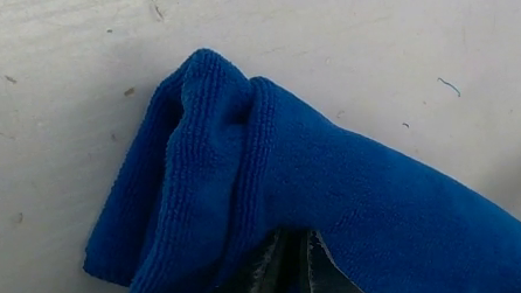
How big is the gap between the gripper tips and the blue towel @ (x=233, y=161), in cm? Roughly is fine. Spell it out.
Four centimetres

